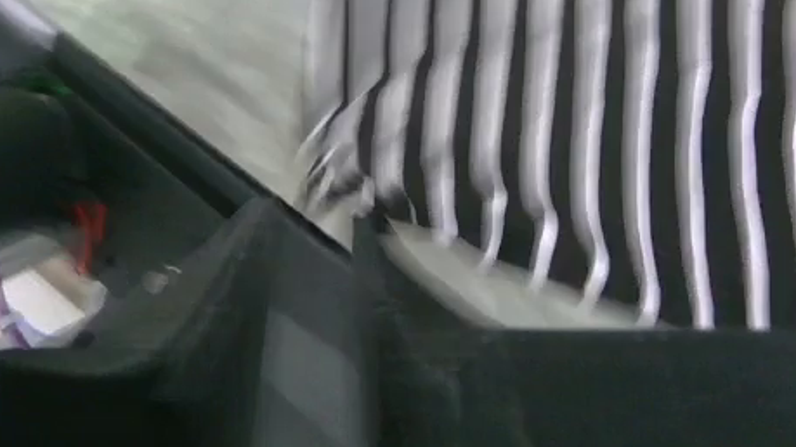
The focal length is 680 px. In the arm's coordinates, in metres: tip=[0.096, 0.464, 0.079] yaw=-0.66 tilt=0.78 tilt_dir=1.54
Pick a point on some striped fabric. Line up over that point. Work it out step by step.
Striped fabric: pixel (595, 6)
Where the gripper would land: (433, 141)
Offset right in the picture ≈ 0.043 m
Offset up in the picture ≈ 0.042 m
Picture right, in the arm's axes = (cos(yaw), sin(yaw)) = (cos(-0.66), sin(-0.66)) = (0.790, -0.613)
Picture up, in the arm's axes = (-sin(yaw), cos(yaw)) = (0.613, 0.790)
Move = offset right · picture right + offset up · picture up = 0.043 · (0.790, -0.613) + 0.042 · (0.613, 0.790) = (0.060, 0.007) m
New position = tip + move = (0.096, 0.464) + (0.060, 0.007) = (0.156, 0.471) m
Distance to move = √(0.060² + 0.007²) = 0.060 m
Lined up before the move (within 0.02 m)? 0.060 ≥ 0.02, so no
